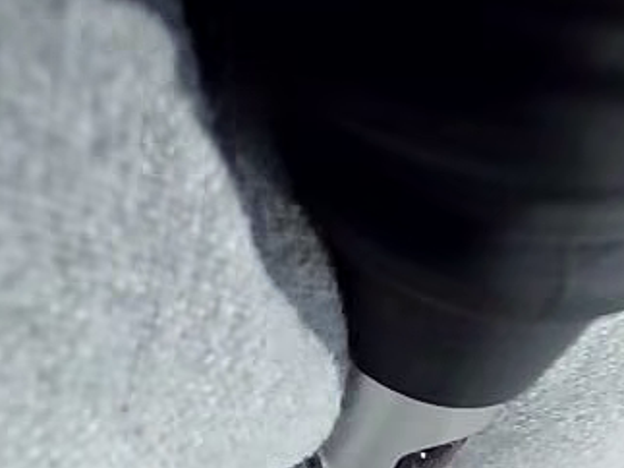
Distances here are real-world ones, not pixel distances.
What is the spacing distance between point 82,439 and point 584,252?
60 mm

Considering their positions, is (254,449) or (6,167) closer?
(6,167)

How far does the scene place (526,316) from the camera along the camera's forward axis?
0.244ft

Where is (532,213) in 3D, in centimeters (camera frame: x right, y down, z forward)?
(2.3, -0.2, 6.6)

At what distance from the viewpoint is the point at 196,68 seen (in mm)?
63

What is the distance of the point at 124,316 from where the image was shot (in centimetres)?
6.2

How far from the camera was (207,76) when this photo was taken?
64 mm

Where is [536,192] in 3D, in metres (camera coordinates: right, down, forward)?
(0.023, -0.004, 0.064)

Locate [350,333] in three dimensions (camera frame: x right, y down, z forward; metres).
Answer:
(0.005, 0.013, 0.077)

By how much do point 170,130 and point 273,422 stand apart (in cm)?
3.9

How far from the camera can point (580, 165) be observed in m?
0.062

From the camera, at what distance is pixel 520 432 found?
10.6 cm

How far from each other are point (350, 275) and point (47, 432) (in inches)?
1.58

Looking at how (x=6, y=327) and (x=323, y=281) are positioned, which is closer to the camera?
(x=6, y=327)

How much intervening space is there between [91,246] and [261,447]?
0.036 m

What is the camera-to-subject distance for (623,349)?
9.8 centimetres

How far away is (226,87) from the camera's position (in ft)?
0.215

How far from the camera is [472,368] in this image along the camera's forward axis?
7.9 cm
